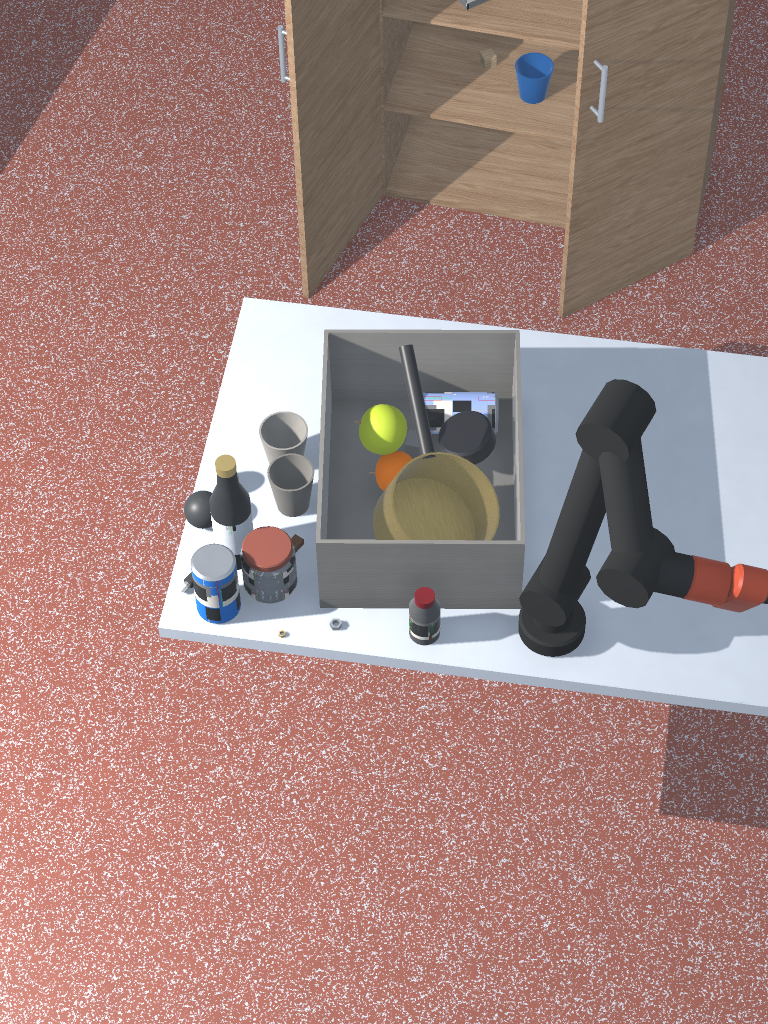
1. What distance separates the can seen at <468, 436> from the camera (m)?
3.43
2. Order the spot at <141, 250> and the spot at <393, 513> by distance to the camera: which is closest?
spot at <393, 513>
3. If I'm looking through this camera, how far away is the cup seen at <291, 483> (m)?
3.46
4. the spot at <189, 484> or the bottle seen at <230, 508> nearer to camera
bottle seen at <230, 508>
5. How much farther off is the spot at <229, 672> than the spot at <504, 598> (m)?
0.90
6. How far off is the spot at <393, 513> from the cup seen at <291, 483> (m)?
0.25
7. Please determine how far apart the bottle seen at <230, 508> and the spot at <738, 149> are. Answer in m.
2.16
